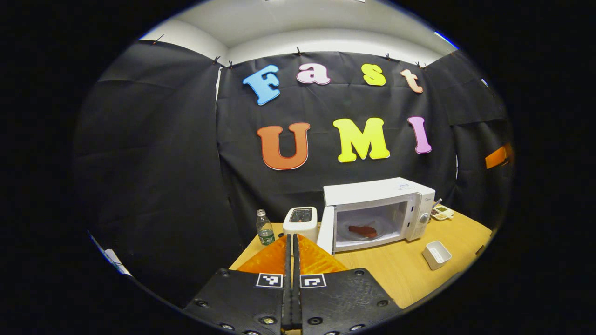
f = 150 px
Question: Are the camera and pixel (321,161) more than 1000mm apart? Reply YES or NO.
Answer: NO

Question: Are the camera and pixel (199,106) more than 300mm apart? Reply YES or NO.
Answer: YES

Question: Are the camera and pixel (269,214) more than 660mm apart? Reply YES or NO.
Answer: YES

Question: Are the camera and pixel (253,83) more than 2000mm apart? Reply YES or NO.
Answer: NO

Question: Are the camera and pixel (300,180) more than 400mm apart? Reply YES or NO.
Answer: YES

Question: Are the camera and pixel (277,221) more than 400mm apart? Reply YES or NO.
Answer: YES

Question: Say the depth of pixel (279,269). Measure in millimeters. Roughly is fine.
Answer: 75mm

